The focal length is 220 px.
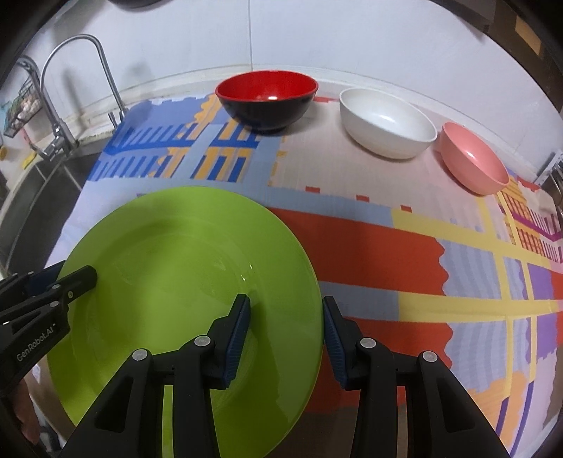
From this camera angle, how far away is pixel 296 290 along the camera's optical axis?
11.6 centimetres

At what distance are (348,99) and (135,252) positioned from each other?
0.290 m

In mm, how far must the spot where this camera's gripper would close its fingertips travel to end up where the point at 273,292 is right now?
16

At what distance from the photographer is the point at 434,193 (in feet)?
0.675

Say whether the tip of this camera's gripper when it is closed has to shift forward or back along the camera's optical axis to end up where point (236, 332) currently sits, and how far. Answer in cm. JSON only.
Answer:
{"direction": "back", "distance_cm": 4.5}

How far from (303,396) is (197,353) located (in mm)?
52

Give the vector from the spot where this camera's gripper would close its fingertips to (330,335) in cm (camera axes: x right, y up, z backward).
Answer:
(1.9, -0.5, 4.0)

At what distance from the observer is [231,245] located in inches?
5.72

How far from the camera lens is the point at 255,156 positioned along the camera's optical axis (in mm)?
221

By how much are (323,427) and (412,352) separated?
84 millimetres

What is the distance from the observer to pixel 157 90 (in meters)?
0.281

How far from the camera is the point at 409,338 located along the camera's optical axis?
0.438 feet

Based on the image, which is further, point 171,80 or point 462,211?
point 171,80

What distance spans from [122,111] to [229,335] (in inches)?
15.69

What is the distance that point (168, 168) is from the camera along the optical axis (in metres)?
0.216

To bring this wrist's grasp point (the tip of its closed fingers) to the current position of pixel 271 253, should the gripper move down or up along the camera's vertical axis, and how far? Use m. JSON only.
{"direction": "up", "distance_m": 0.030}

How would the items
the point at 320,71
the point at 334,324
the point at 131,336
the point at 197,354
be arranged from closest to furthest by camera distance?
1. the point at 197,354
2. the point at 334,324
3. the point at 131,336
4. the point at 320,71

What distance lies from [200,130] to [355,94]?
216 mm

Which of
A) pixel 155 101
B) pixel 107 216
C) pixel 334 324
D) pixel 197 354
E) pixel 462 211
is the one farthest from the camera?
pixel 155 101

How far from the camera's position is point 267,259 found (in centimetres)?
13.3

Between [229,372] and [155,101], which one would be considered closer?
[229,372]

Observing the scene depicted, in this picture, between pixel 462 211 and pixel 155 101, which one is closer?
pixel 462 211

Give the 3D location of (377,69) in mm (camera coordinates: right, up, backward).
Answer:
(142, 266, -232)

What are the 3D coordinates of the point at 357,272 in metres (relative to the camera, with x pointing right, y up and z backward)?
(0.056, -0.023, -0.160)

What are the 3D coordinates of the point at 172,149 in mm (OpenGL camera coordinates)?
(-144, 119, -233)

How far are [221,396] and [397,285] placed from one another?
146mm

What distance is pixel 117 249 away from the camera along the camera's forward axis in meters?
0.146
